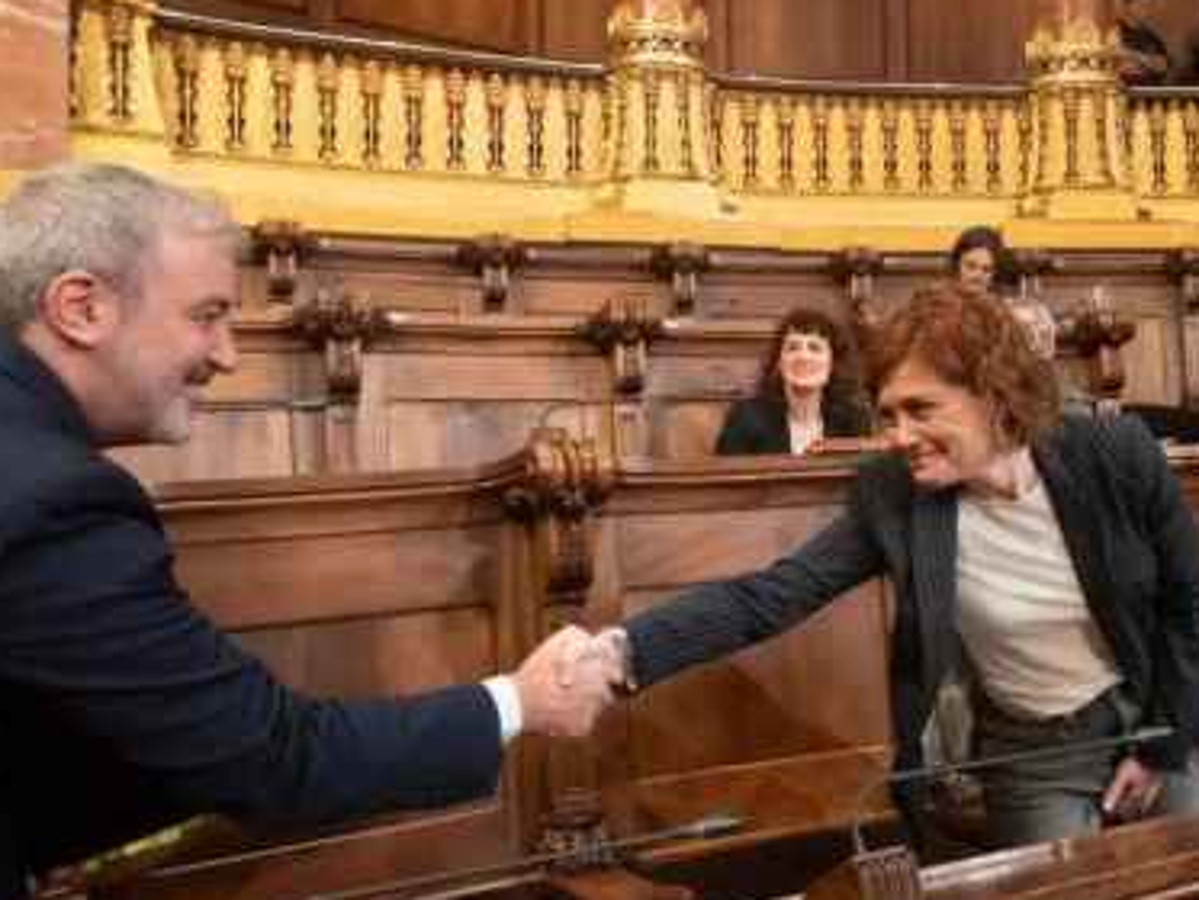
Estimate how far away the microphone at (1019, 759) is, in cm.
174.0
